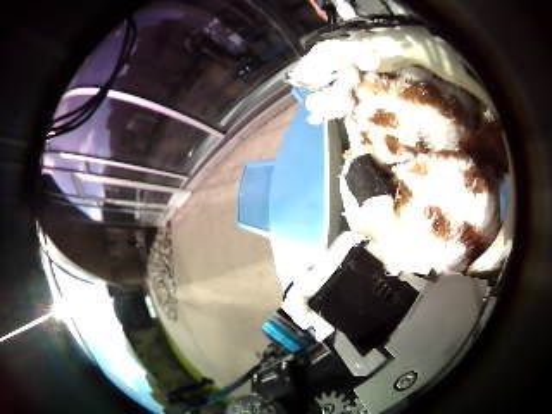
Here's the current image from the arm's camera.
How far is the surface at (159,244) away from the surface at (330,181)? Report lengths in m. Answer in JSON.
Answer:
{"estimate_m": 5.82}
Estimate how far the surface at (271,190) lies from the surface at (226,269) in the physical scene. Report lengths in m. Answer in JSON.
Answer:
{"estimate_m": 1.70}
Of the surface at (330,181) and the surface at (276,88), which is a longer way from the camera? Answer in JSON.
Answer:
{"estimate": "surface at (276,88)"}
What depth would a depth sensor at the camera report for the surface at (226,269)? Report lengths in m. Answer in JSON.
Answer:
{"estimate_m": 1.63}
i need the depth for the surface at (159,244)
Report lengths in m. Answer in JSON.
Answer:
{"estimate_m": 3.69}
Estimate how far from the lens the surface at (271,190) is. Report lengths in m. Answer in JSON.
Answer:
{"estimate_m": 0.39}
What's the camera's distance to the surface at (219,188)? Report lengths in m. Answer in JSON.
Answer:
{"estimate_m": 1.83}
